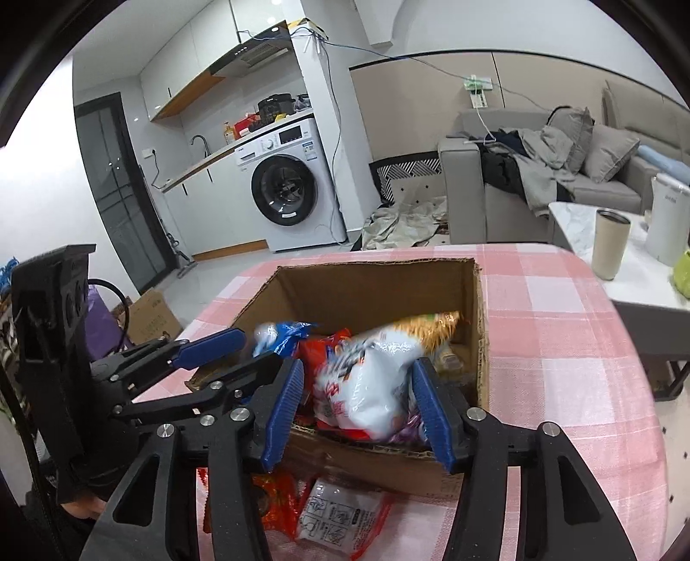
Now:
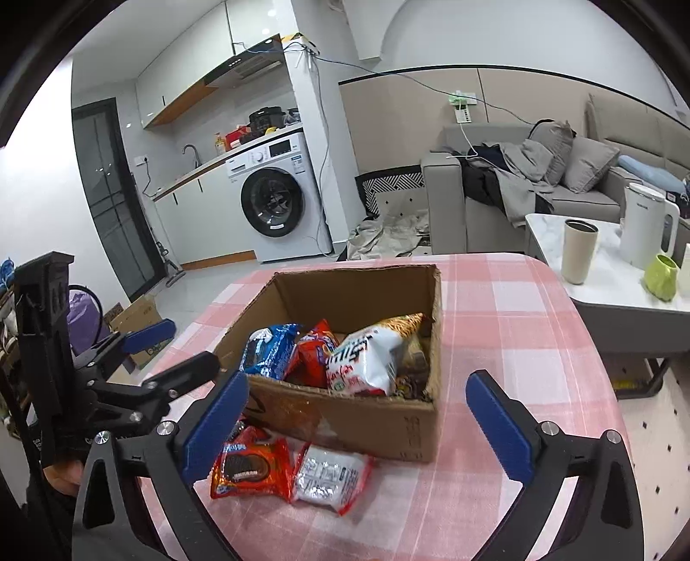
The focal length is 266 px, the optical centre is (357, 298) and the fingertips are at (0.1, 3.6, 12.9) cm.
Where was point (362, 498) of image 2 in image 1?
[379, 540]
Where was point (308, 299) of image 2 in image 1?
[317, 295]
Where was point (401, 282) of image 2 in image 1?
[430, 278]
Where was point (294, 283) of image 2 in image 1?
[300, 279]
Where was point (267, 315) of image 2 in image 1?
[271, 312]
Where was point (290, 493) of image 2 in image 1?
[294, 529]
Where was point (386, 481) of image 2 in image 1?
[408, 520]
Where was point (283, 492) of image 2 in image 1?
[286, 529]
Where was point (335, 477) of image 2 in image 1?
[347, 520]
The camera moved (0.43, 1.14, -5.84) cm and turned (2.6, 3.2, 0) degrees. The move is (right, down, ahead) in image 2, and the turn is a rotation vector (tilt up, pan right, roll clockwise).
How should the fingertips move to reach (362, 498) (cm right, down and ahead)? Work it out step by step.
Same point in image 1: (379, 540)
Lens distortion: too large to triangulate
Depth: about 19.3 cm
Right of the camera: about 0.5 cm
Down from the camera: about 18.4 cm
From the fingertips = (right, down, depth) - fingertips = (0.5, 18.4, 19.3) - (0.1, 3.6, 12.9) = (0.4, 14.8, 6.4) cm
If I closed now, would that point be between the fingertips? no
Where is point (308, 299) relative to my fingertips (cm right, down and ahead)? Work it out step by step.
Same point in image 1: (317, 295)
Lens distortion: small
With the camera's turn undone = (317, 295) rotated by (-2.6, -3.2, 0) degrees = (302, 307)
Disparity in y = 307 - 299 = 8 px, too small to triangulate
Depth: about 35.8 cm
Right of the camera: about -6.8 cm
Down from the camera: about 0.1 cm
From the fingertips = (right, down, depth) - fingertips = (-6.8, 0.1, 35.8) - (0.1, 3.6, 12.9) = (-6.9, -3.5, 22.9) cm
If I closed now, would that point be between the fingertips? no
